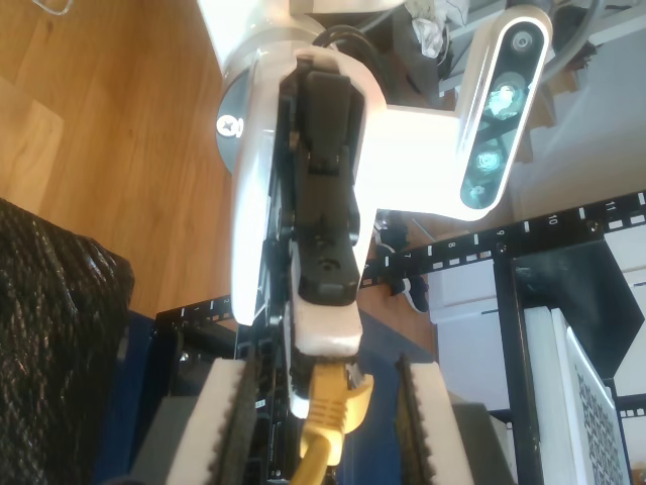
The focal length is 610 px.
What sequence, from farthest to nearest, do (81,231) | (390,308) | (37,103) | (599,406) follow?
(390,308)
(81,231)
(37,103)
(599,406)

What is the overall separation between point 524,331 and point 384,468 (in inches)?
7.48

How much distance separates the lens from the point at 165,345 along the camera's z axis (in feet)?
2.366

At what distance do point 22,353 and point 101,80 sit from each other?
5.226 ft

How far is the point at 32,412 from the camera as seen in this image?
0.534 metres

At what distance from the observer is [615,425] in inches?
27.15

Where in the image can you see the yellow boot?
(329, 408)

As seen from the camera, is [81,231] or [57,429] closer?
[57,429]

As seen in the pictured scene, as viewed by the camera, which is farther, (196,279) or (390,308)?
(390,308)

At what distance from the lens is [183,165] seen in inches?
86.66

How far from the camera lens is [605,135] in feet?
12.018

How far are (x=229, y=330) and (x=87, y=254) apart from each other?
216 mm

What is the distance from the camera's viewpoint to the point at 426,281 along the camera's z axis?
416.8 cm

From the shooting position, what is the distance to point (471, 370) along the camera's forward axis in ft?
12.453

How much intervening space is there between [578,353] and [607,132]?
135.88 inches

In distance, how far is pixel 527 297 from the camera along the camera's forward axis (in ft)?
1.817

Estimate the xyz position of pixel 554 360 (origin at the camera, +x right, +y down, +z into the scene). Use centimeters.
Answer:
(19.0, 10.2, 52.5)

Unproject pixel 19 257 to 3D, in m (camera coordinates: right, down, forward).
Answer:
(-0.274, 0.015, 0.547)
